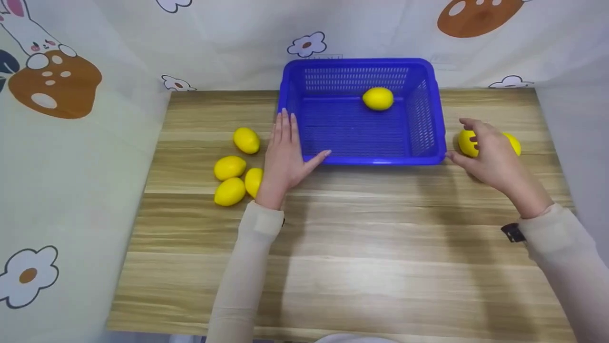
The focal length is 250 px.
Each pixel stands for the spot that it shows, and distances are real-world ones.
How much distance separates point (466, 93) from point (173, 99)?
0.813 m

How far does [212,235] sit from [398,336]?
434mm

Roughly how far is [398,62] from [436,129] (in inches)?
7.37

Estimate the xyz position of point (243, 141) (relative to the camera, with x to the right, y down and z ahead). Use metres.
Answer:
(-0.158, -0.069, 0.607)

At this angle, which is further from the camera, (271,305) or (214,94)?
(214,94)

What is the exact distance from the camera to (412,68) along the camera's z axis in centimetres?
59.1

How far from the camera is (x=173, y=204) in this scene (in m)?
0.601

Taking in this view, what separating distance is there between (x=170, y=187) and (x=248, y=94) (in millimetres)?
322

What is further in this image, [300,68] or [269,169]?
[300,68]

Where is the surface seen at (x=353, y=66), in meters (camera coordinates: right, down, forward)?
(0.109, -0.250, 0.602)

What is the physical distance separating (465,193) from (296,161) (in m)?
0.395

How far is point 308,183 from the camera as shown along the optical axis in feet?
1.983

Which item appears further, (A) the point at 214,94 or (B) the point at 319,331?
(A) the point at 214,94

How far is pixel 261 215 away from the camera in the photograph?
42.5 cm

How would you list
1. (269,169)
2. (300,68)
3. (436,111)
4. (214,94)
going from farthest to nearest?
(214,94) → (300,68) → (436,111) → (269,169)

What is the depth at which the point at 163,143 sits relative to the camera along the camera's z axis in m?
0.665

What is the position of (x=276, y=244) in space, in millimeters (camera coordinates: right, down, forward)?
(-73, 168, 558)

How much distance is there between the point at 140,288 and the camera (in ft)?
1.758

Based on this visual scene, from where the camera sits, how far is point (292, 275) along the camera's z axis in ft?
1.740

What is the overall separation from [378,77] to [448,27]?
17.7 cm

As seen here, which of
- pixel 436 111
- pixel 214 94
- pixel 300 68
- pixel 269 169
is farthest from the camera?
pixel 214 94

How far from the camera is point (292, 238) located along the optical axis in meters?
0.558

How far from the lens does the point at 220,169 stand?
1.907 ft
